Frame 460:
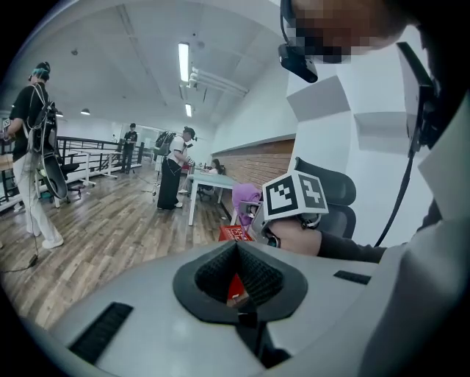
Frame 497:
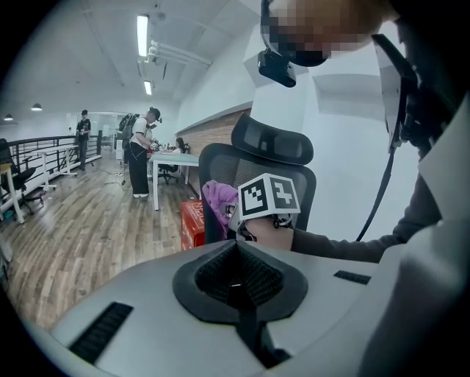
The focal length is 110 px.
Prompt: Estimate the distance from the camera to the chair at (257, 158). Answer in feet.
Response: 1.4 ft

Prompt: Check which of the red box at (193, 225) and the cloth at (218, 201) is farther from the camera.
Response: the red box

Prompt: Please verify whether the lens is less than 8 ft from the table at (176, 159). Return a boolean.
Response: true

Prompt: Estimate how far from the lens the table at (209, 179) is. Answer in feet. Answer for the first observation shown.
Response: 5.9 ft

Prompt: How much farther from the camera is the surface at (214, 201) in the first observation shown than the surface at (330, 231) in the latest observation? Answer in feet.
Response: 8.3 ft

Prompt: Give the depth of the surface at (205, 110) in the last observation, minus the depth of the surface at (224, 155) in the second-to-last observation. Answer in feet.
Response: -5.8 ft

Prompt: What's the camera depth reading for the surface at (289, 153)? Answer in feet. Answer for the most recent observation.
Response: 1.4 ft

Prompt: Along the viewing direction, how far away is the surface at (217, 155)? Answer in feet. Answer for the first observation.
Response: 14.5 ft

